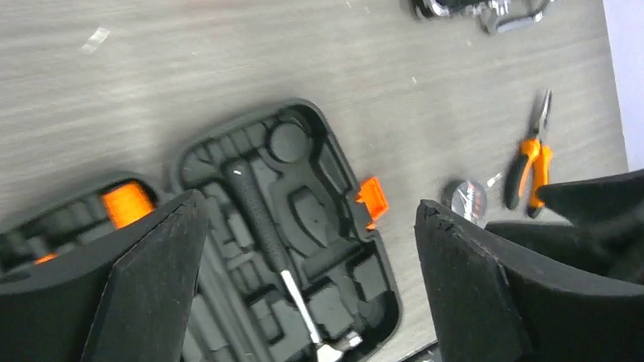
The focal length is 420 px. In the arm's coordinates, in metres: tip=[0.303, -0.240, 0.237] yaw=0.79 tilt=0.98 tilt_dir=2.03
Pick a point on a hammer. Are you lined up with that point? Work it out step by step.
Hammer: at (238, 170)
Spot straight below the gripper: (196, 184)
Gap right in the picture ≈ 0.030 m
Gap up in the picture ≈ 0.013 m
Picture right, in the arm's axes = (cos(yaw), sin(yaw)) = (cos(0.79), sin(0.79)) = (0.704, 0.710)
Picture up, in the arm's axes = (-sin(yaw), cos(yaw)) = (-0.710, 0.704)
Move = gap right × picture right + gap up × picture up = 0.030 × (0.704, 0.710) + 0.013 × (-0.710, 0.704) = (0.012, 0.030) m
New position = tip + move = (0.303, -0.240) + (0.012, 0.030) = (0.315, -0.210) m
Length of the move = √(0.012² + 0.030²) = 0.032 m
Lined up (within 0.02 m)? 0.032 ≥ 0.02, so no
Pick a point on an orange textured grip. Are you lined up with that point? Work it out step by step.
Orange textured grip: at (127, 202)
Spot straight below the gripper: (196, 184)
Gap right in the picture ≈ -0.055 m
Gap up in the picture ≈ -0.011 m
Picture right, in the arm's axes = (cos(yaw), sin(yaw)) = (cos(0.79), sin(0.79)) = (0.704, 0.710)
Picture up, in the arm's axes = (-sin(yaw), cos(yaw)) = (-0.710, 0.704)
Move = gap right × picture right + gap up × picture up = -0.055 × (0.704, 0.710) + (-0.011) × (-0.710, 0.704) = (-0.031, -0.047) m
New position = tip + move = (0.303, -0.240) + (-0.031, -0.047) = (0.272, -0.287) m
Length of the move = √((-0.031)² + (-0.047)²) = 0.056 m
Lined up (within 0.02 m)? 0.056 ≥ 0.02, so no
